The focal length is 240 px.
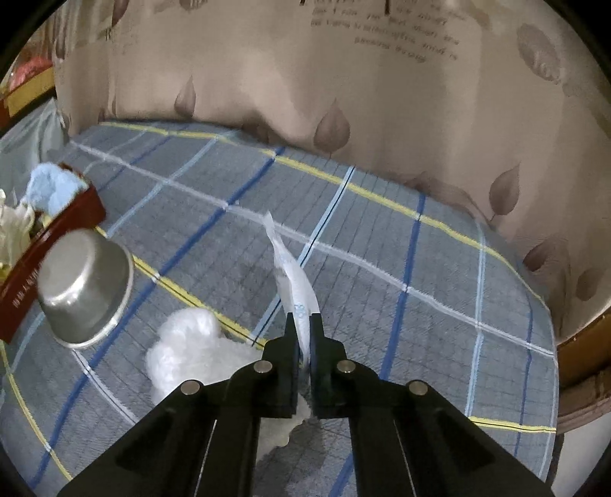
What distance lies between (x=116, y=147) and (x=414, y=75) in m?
0.493

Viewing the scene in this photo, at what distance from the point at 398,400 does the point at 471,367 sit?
17.9 cm

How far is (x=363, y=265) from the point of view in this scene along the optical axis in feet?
0.729

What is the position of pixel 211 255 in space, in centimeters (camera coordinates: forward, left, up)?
(20.4, 8.5, 0.3)

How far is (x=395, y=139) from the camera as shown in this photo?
25.4 cm

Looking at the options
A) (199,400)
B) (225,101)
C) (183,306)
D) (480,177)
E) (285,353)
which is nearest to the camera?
(199,400)

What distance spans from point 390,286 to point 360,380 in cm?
15.5

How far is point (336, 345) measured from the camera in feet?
0.308

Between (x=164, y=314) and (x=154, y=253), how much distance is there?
67 mm

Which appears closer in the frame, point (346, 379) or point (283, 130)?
point (346, 379)

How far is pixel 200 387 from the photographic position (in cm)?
6.7

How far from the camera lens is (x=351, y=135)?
10.92 inches

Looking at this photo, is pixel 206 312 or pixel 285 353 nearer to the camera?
pixel 285 353

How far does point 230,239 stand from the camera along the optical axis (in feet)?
0.715

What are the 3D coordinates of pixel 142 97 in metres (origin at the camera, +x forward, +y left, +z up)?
(0.316, 0.340, 0.341)

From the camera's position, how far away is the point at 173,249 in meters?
0.201

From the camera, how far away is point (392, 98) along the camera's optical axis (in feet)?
0.683
